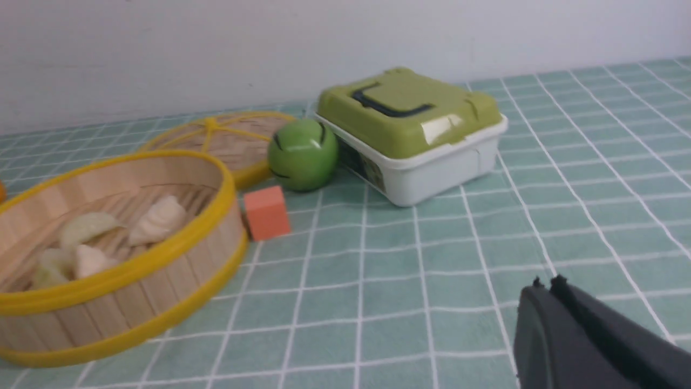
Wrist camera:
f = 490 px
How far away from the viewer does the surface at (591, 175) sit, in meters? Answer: About 0.468 meters
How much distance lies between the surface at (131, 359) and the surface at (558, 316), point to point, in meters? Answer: About 0.340 meters
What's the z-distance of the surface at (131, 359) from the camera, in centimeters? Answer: About 35.4 centimeters
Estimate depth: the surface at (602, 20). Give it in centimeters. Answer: About 68.8 centimeters
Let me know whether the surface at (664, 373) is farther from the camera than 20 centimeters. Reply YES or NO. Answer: NO
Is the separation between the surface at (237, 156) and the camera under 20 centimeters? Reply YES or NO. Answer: NO
